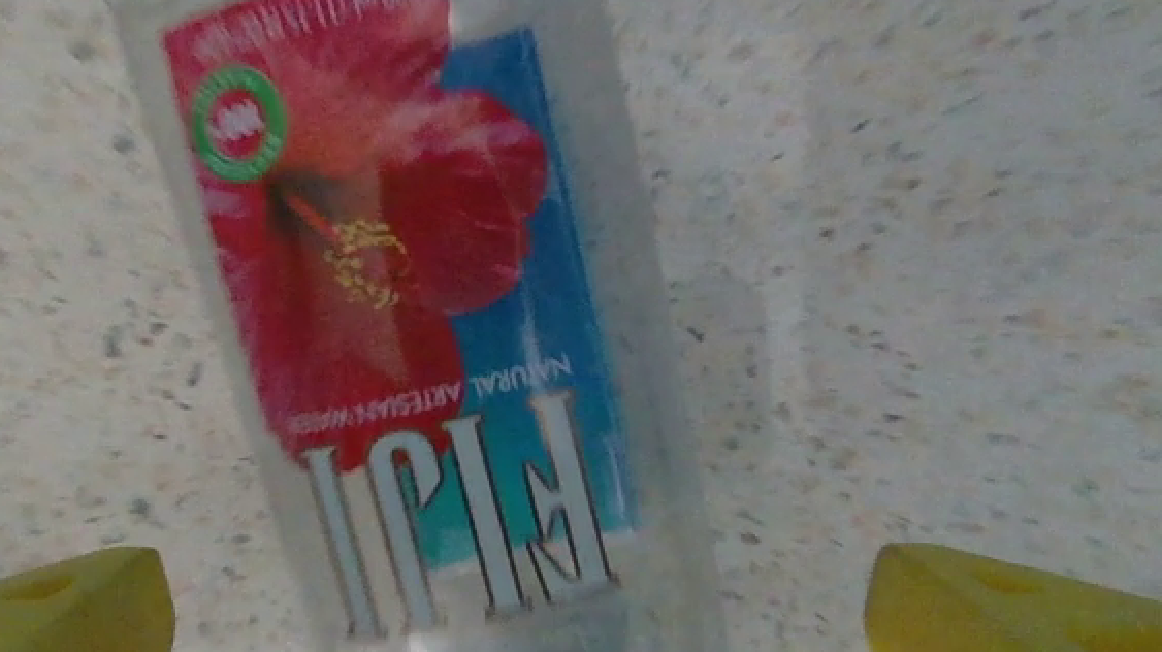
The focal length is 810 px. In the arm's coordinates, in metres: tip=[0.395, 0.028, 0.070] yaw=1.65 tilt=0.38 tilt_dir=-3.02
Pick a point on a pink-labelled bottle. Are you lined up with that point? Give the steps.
Pink-labelled bottle: at (362, 19)
Where the gripper would land: (516, 583)
Gap right in the picture ≈ -0.016 m
Gap up in the picture ≈ 0.063 m
Picture right, in the arm's axes = (cos(yaw), sin(yaw)) = (cos(1.65), sin(1.65)) = (-0.079, 0.997)
Picture up, in the arm's axes = (-sin(yaw), cos(yaw)) = (-0.997, -0.079)
Move = gap right × picture right + gap up × picture up = -0.016 × (-0.079, 0.997) + 0.063 × (-0.997, -0.079) = (-0.062, -0.021) m
Goal = tip + move = (0.395, 0.028) + (-0.062, -0.021) = (0.333, 0.007) m
Length of the move = √((-0.062)² + (-0.021)²) = 0.065 m
Lined up (within 0.02 m)? 0.065 ≥ 0.02, so no
